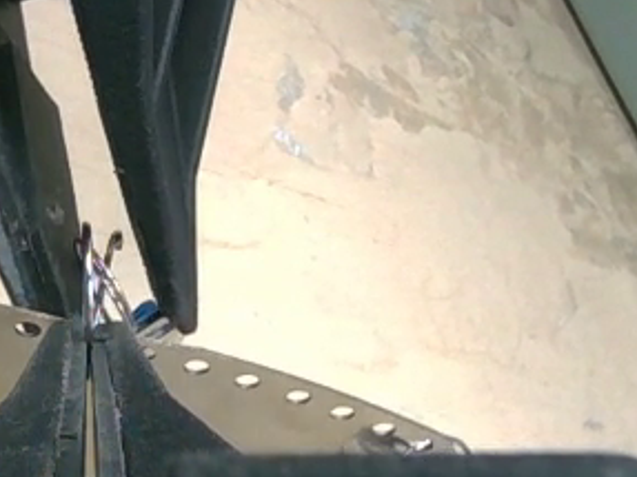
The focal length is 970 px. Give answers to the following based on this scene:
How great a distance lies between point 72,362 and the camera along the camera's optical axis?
4.68 inches

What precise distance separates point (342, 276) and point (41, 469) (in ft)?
1.269

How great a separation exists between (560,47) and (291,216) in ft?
0.879

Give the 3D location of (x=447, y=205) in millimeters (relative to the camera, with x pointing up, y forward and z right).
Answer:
(18, 528, 63)

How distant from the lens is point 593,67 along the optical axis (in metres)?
0.655

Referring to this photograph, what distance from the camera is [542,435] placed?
1.547ft

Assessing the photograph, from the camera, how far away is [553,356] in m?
0.503

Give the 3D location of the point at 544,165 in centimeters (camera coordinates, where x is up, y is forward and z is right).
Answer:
(4.3, 58.0, 12.3)

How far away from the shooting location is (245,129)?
19.37 inches

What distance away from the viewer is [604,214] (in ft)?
1.900

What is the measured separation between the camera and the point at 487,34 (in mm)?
628

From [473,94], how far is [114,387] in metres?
0.503

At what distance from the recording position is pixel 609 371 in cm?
51.3

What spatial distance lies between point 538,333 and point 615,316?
2.13 inches

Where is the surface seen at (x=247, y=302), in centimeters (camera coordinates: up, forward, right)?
(-2.8, 43.6, -3.3)

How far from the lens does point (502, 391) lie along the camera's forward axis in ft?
1.558
